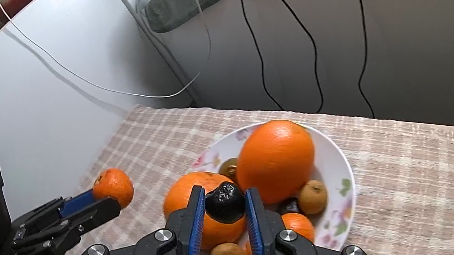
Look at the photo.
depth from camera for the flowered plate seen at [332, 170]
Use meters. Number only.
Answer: 0.173
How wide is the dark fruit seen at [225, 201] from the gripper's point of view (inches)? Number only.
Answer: 0.9
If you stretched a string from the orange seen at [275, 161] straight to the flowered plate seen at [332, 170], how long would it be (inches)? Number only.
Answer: 2.3
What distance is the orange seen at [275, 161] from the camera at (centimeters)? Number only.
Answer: 16.3
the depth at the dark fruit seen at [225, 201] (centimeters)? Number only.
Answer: 11.9
